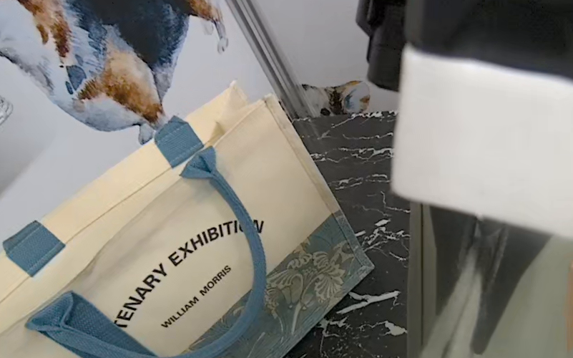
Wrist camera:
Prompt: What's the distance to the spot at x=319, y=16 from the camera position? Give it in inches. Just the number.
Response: 32.9

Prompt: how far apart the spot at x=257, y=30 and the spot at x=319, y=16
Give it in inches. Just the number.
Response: 4.5

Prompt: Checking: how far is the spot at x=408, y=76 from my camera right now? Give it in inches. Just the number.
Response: 2.4

